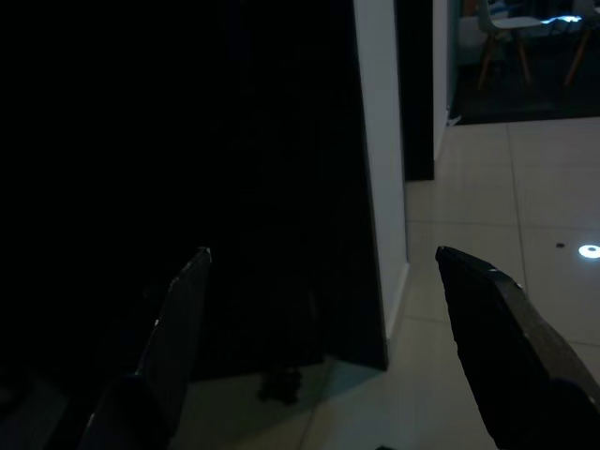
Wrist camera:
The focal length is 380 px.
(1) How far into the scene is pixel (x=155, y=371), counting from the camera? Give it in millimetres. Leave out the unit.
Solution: 70
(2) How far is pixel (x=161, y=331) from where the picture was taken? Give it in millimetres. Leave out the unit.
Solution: 75
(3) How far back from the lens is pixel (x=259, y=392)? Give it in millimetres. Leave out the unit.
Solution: 978
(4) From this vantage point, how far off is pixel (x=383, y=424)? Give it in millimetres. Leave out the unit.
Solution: 852
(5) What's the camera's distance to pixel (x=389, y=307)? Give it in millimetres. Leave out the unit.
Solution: 953
